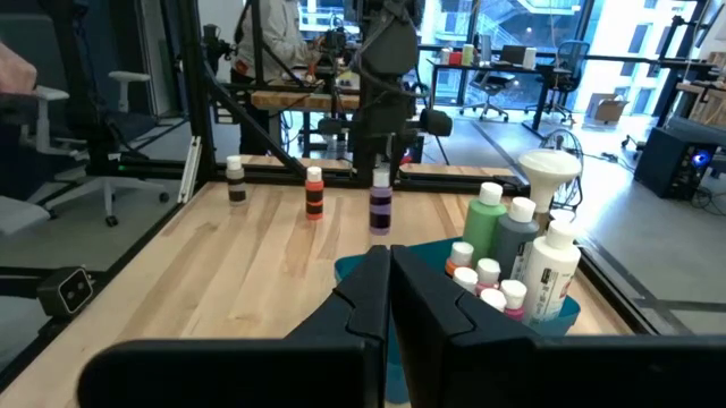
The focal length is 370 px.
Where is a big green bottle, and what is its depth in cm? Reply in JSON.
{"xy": [484, 211], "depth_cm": 47.9}
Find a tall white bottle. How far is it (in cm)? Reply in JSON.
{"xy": [553, 260], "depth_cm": 39.0}
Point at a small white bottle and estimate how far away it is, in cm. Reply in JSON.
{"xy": [465, 275], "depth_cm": 41.1}
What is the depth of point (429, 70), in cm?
398.5
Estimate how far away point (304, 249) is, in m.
0.62
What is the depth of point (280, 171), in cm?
86.4
